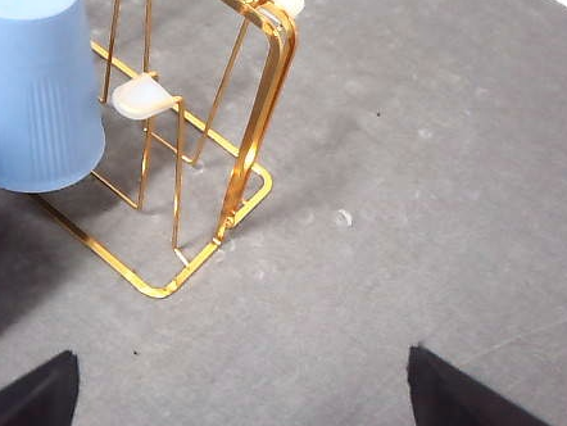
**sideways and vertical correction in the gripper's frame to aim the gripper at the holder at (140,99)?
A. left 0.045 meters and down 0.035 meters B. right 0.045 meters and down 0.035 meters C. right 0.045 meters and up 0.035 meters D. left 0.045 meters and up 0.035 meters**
D

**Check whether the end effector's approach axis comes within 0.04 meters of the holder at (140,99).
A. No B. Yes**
A

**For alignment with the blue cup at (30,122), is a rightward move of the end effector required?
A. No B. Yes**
A

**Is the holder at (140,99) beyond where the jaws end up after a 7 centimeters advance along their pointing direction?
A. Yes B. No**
A

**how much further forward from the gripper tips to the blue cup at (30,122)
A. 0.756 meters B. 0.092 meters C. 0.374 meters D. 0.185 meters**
D

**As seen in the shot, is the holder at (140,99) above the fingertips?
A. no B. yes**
B

